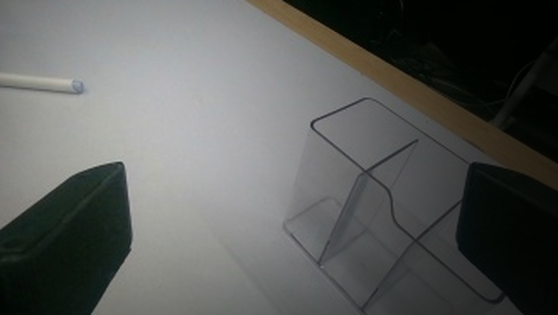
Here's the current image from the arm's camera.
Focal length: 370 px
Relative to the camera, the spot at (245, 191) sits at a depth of 30.5 centimeters.
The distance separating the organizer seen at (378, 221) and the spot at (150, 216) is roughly 16.4 centimeters.
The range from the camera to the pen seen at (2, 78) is 33.6 centimeters.
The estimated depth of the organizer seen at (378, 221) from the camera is 20.1 centimeters.
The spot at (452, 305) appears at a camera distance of 18.7 centimeters.
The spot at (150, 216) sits 26.9 centimeters from the camera.
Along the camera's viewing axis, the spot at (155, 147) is 32.2 centimeters out.
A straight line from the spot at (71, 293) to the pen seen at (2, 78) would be 37.3 centimeters long.
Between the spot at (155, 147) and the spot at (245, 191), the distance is 9.2 centimeters.
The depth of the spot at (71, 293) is 6.3 centimeters.
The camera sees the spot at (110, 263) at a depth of 7.6 centimeters.
